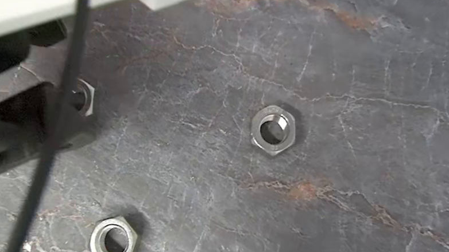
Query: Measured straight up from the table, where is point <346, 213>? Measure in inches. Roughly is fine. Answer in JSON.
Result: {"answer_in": 0}
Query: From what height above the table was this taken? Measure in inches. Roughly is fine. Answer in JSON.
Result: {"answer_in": 8}
